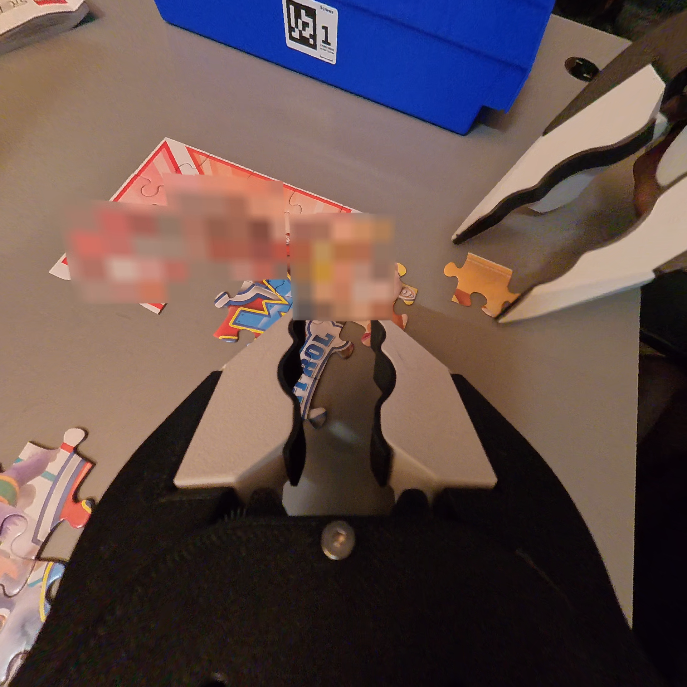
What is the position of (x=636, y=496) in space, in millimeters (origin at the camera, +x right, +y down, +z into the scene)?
(190, 99, 187)

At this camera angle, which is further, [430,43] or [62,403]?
[430,43]

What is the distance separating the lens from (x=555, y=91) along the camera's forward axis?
257 mm

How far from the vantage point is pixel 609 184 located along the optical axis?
22.6cm

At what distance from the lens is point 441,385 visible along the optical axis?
0.090 metres

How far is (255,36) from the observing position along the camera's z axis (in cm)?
22.0

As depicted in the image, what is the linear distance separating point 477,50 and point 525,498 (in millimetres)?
246

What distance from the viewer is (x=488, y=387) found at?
0.544ft

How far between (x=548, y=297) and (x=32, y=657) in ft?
0.644

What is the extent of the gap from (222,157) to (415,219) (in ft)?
0.461

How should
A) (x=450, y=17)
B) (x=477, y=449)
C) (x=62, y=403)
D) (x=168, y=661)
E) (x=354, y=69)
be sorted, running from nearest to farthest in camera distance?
1. (x=168, y=661)
2. (x=477, y=449)
3. (x=62, y=403)
4. (x=450, y=17)
5. (x=354, y=69)

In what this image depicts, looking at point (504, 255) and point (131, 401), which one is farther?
point (504, 255)

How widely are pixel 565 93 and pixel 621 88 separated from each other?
18.2 cm

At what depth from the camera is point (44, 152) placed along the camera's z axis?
18.6cm

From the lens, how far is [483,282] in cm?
18.8

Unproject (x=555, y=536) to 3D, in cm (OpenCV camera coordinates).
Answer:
(4.0, 3.7, 5.4)

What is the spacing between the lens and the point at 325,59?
0.706 feet

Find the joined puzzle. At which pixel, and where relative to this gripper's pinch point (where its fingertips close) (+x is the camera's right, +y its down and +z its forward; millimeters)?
(252, 308), offset (-53, -6, 15)
